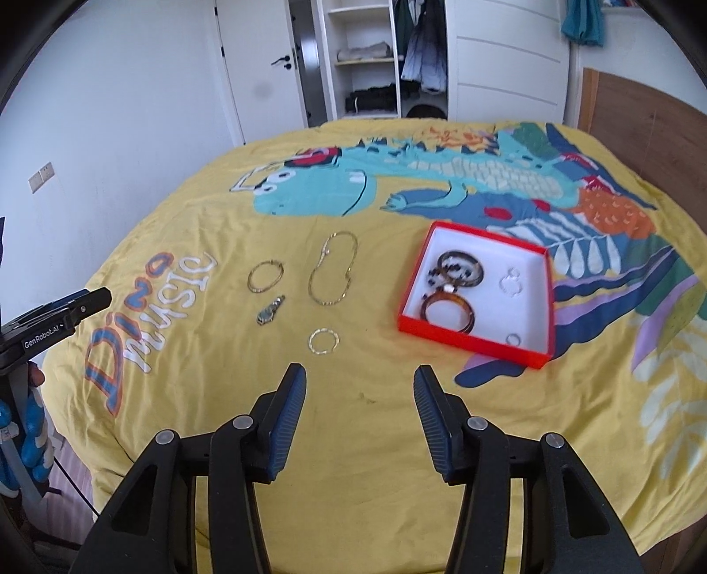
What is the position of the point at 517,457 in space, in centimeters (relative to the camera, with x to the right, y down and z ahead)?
(4.6, 4.6, 6.1)

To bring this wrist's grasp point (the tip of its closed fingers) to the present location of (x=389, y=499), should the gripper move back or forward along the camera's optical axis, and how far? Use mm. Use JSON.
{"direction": "forward", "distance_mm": 87}

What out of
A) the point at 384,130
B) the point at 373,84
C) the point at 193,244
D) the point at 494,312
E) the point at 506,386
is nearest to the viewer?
the point at 506,386

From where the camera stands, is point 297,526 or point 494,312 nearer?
point 297,526

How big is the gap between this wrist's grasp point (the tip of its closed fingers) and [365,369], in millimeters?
193

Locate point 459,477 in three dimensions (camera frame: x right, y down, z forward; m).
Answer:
(0.029, 0.050, 0.062)

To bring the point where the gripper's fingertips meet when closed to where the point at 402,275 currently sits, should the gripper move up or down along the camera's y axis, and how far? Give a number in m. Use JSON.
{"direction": "up", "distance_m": 0.076}

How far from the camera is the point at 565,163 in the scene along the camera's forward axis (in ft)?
1.943

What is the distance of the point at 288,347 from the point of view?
350 millimetres

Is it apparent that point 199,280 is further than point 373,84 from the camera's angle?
No

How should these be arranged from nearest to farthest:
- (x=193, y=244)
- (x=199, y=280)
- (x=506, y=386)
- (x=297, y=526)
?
1. (x=297, y=526)
2. (x=506, y=386)
3. (x=199, y=280)
4. (x=193, y=244)

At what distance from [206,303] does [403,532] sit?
0.437m

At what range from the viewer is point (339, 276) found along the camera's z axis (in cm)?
42.6

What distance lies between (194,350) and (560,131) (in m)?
1.273

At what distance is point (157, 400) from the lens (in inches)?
11.46

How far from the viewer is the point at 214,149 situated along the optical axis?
1.829m

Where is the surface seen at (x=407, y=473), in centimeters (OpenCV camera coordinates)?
(4.8, 17.3, 23.2)

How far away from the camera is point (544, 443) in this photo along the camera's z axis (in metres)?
0.060

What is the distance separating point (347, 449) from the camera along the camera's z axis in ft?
0.838

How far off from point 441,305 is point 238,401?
296 millimetres

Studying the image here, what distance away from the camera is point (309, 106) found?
1550 mm

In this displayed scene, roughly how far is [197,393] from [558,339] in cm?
49.5

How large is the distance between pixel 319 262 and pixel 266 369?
0.668 feet

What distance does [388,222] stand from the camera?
0.499 m

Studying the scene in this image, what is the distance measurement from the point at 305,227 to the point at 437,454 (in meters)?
0.503

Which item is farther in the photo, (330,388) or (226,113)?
(226,113)

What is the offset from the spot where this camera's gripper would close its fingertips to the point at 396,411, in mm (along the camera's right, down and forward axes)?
(39, 83, 149)
